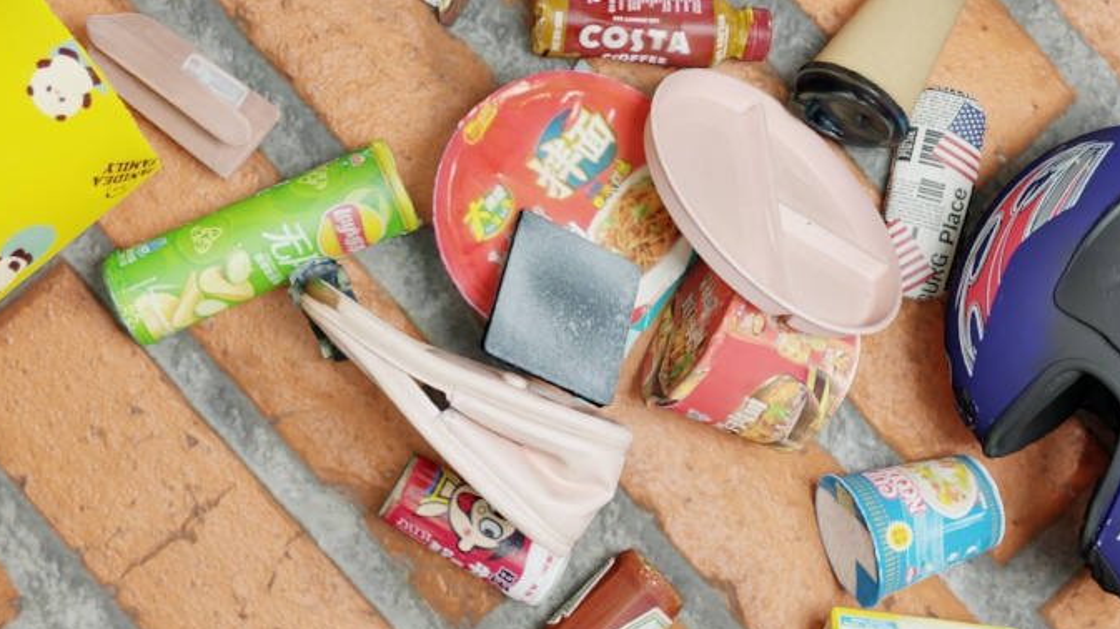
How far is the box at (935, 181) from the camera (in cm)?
115.2
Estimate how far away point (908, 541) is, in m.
1.052
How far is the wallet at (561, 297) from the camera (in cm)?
102.6
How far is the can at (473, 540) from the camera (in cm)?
108.5
